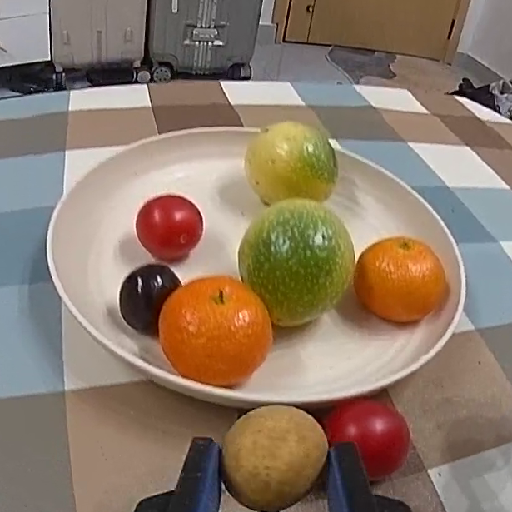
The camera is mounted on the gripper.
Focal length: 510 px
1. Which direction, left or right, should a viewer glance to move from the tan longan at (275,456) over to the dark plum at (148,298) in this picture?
left
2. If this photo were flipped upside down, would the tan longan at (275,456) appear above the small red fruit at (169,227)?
yes
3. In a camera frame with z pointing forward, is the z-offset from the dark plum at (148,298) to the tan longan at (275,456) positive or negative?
negative
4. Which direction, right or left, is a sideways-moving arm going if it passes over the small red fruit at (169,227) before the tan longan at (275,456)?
right
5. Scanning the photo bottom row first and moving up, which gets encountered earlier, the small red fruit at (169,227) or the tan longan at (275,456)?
the tan longan
